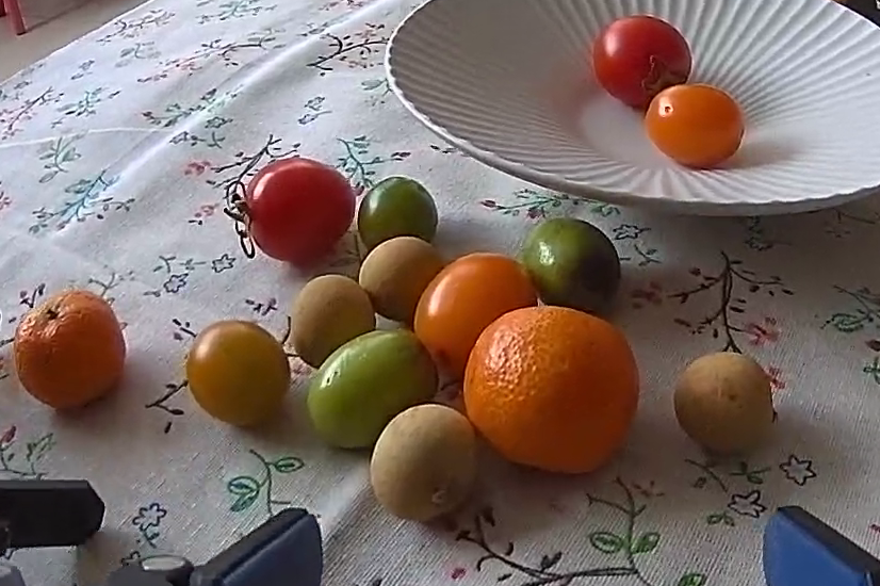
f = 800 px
<question>Is the white ribbed bowl @ [491, 65] to the right of the orange tomato @ [693, 123] or to the left of it, in the image?</question>
<answer>Left</answer>
<question>To put the white ribbed bowl @ [491, 65] at the orange fruit @ [550, 377], which way in the frame must it move? Answer with up or down.</question>
<answer>Down</answer>
<question>With the orange fruit @ [550, 377] as the goal, is the required motion of the orange tomato @ [693, 123] to the left or to the right in the image?</question>
<answer>Left</answer>
<question>Looking at this image, is the orange fruit @ [550, 377] too wide for a gripper whose fingers open to 2.7 centimeters? Answer yes or no.</question>
<answer>Yes</answer>
<question>Which way does the white ribbed bowl @ [491, 65] need to move relative to the camera to reach the orange fruit @ [550, 377], farther or closer?</question>
<answer>Closer</answer>
<question>Using the orange fruit @ [550, 377] as the origin, is the orange tomato @ [693, 123] up or down along the image's vertical axis?</question>
<answer>Up</answer>
<question>camera-relative depth of the orange fruit @ [550, 377] versus the orange tomato @ [693, 123]: farther or closer?</question>
<answer>Closer</answer>
